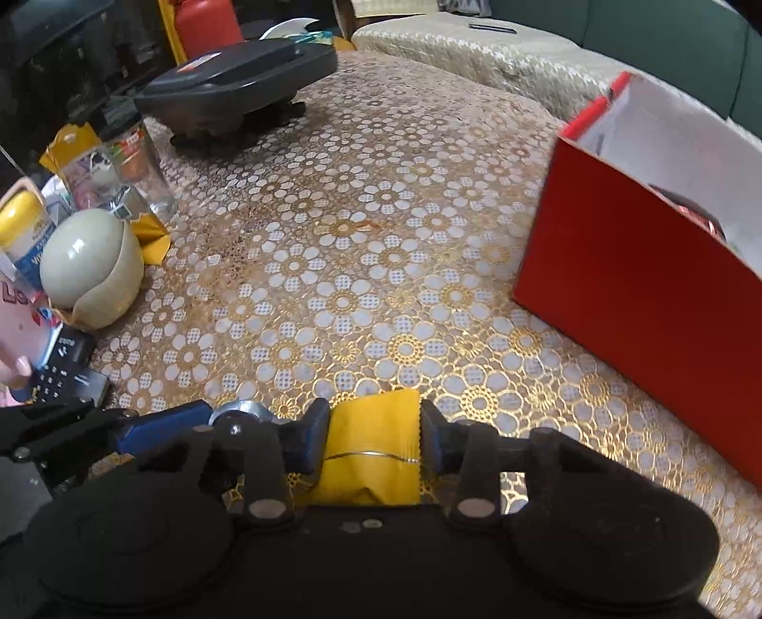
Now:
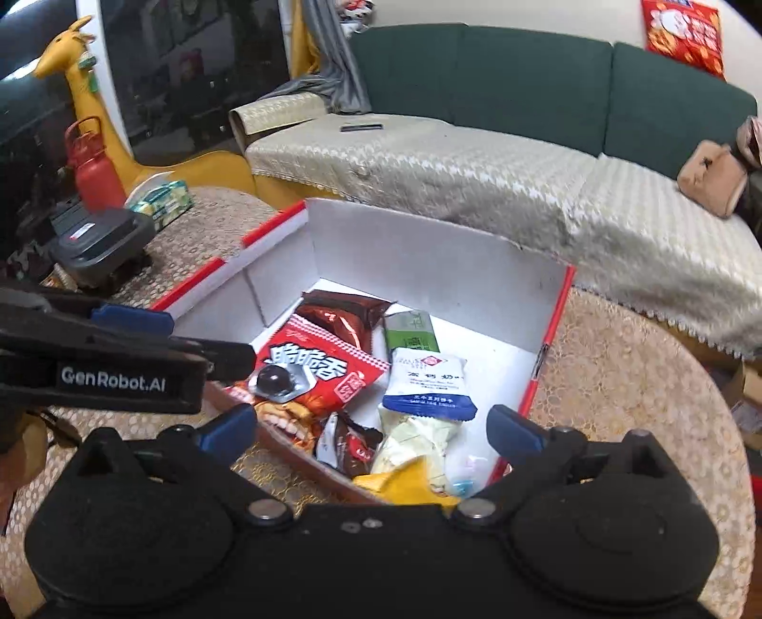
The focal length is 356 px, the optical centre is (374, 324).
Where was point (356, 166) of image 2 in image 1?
[503, 64]
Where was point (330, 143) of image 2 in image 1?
[464, 36]
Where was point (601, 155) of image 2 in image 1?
[730, 120]
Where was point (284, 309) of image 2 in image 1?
hidden
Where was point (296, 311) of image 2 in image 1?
hidden
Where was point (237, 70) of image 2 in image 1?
out of view
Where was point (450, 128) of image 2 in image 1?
[586, 50]
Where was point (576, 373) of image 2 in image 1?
out of view
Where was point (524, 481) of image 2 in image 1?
on the gripper
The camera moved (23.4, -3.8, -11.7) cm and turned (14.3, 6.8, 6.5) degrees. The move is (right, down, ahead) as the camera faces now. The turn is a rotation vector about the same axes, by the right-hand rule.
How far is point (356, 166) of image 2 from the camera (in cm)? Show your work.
Same point in image 1: (503, 64)
Lens distortion: too large to triangulate
Estimated depth ~ 101.6 cm
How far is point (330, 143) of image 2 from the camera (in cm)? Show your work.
Same point in image 1: (464, 36)
Lens distortion: too large to triangulate
Estimated depth ~ 111.4 cm
